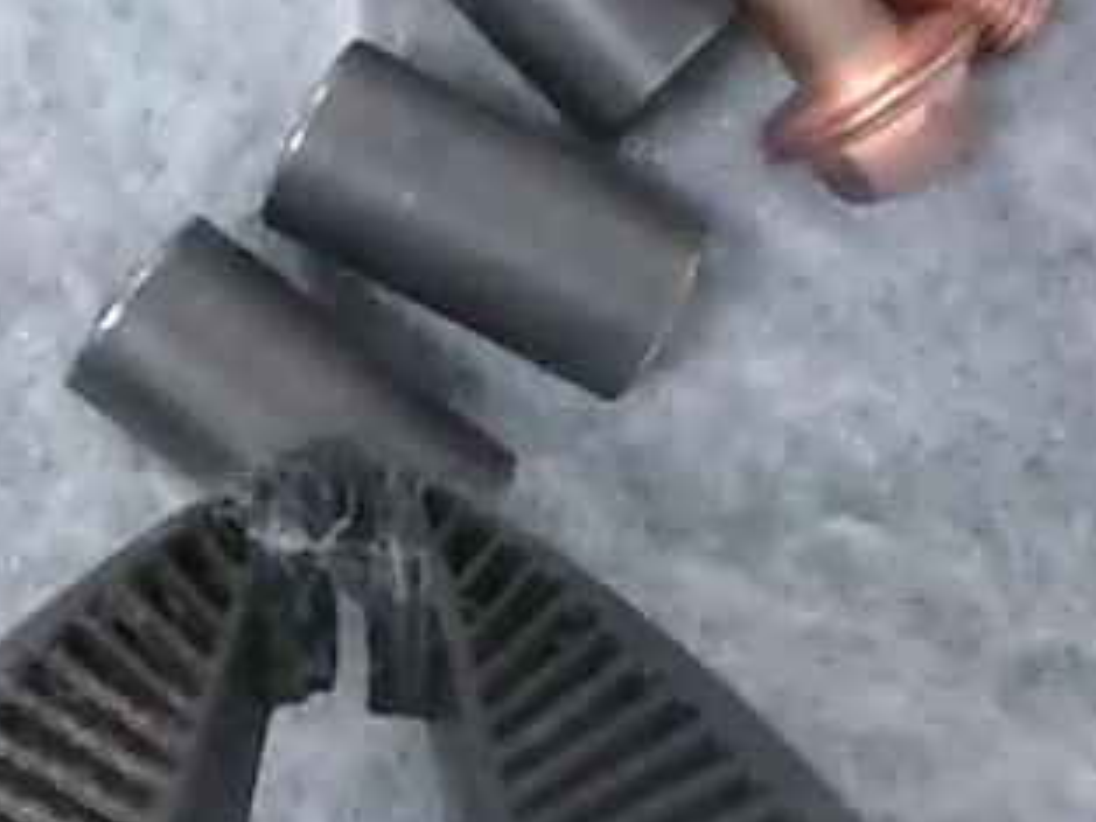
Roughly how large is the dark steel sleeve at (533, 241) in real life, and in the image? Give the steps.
Real size ≈ 3.5 cm
Endpoints: (303, 124), (677, 315)
Apparent size = √((677 − 303)² + (315 − 124)²) = 420 px
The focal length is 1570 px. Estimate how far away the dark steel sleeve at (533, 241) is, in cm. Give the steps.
Distance from the camera = focal length × real size / apparent size = 1570 × 3.5 / 420 = 13.1 cm
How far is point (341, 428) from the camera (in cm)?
13.0
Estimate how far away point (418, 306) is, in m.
0.144
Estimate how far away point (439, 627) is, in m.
0.110
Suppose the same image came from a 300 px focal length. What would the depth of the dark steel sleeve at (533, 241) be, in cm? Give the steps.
Distance from the camera = focal length × real size / apparent size = 300 × 3.5 / 420 = 2.5 cm
